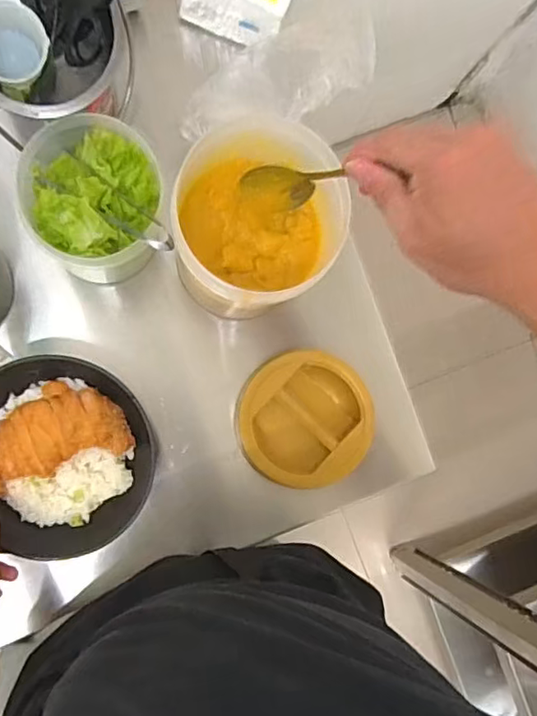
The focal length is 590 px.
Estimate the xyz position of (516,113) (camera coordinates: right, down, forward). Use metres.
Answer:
(0.524, -0.511, 1.398)

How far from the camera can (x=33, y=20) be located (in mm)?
498

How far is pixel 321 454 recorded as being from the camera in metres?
0.61

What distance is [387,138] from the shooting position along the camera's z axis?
1.181 ft

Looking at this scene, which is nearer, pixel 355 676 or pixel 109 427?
pixel 355 676

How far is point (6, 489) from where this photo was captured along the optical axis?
52.5 centimetres

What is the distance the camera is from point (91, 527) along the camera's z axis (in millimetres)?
540

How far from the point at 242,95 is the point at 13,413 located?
1.221 ft

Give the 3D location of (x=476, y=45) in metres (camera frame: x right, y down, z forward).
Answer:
(0.412, -0.617, 1.327)

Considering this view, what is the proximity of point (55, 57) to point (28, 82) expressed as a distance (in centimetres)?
3.5

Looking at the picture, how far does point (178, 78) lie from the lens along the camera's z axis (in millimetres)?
696

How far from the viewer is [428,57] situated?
4.511 ft

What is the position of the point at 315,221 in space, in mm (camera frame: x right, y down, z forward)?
(40, -118, 558)

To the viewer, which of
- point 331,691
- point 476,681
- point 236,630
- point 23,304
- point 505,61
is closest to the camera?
point 331,691

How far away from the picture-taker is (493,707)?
121.1cm

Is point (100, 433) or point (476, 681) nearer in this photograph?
point (100, 433)

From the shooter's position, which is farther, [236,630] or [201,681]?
[236,630]

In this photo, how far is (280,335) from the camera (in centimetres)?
82.1

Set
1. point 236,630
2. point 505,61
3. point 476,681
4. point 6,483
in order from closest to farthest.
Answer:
point 236,630
point 6,483
point 476,681
point 505,61

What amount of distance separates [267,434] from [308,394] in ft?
0.20

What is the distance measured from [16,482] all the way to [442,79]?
1.27 meters

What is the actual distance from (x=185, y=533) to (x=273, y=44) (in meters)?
0.50

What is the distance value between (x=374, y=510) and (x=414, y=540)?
12.3cm
